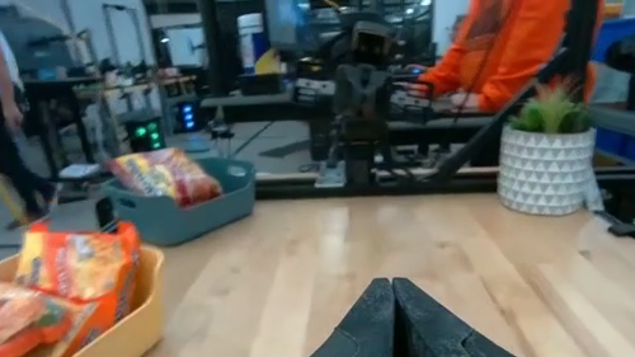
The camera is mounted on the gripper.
sideways alignment to the orange Maruchan packet located at (76, 266) (millimetres): left by 247
forward gap from the jaw tips along the approach axis to the orange Maruchan packet located at (76, 266) (millimetres): 218
